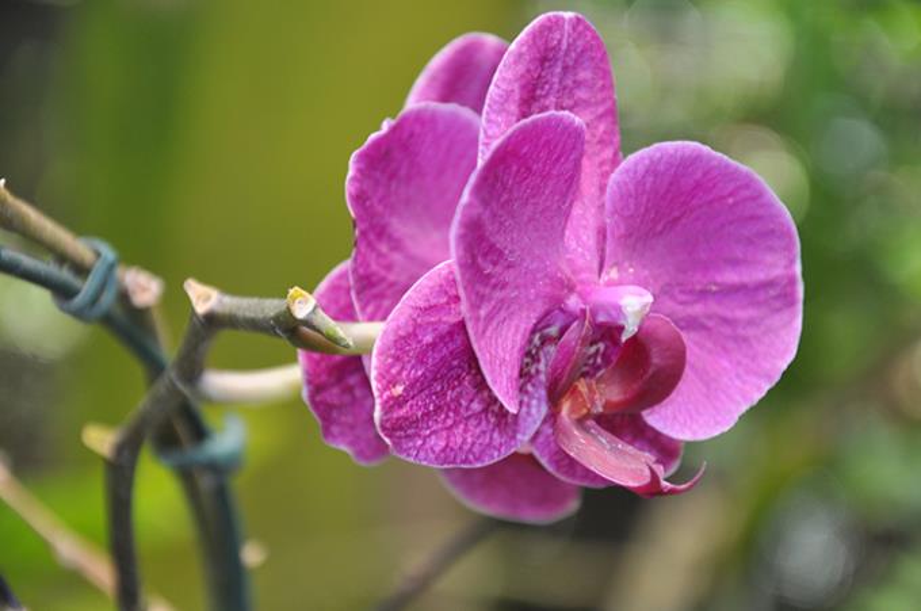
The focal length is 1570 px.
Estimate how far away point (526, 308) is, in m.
0.257
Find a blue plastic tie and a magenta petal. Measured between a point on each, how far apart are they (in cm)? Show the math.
Blue plastic tie: pixel (213, 450), depth ≈ 28.2 cm
Magenta petal: pixel (516, 243), depth ≈ 24.9 cm
Offset in the image plane ≈ 6.4 cm
Depth offset = 28.2 - 24.9 = 3.3 cm
Distance = sqrt(offset in the image plane^2 + depth offset^2) = sqrt(6.4^2 + 3.3^2) = 7.2 cm
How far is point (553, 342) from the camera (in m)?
0.265
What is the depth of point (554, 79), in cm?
26.1
